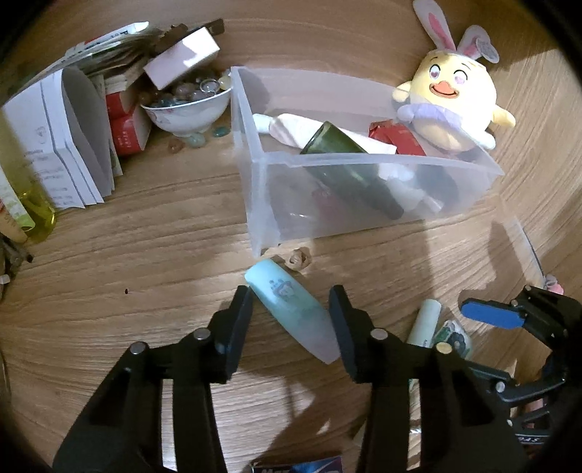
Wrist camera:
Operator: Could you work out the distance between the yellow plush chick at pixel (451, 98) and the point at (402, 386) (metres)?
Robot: I get 0.347 m.
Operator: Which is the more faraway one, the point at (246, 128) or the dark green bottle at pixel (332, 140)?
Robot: That's the dark green bottle at pixel (332, 140).
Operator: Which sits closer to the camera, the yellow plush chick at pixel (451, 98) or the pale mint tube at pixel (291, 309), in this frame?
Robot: That's the pale mint tube.
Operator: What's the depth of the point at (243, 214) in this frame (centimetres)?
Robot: It's roughly 16.5 cm from the lens.
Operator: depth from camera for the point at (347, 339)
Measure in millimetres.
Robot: 79 mm or so.
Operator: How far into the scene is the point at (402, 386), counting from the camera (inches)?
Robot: It's about 1.9 in away.
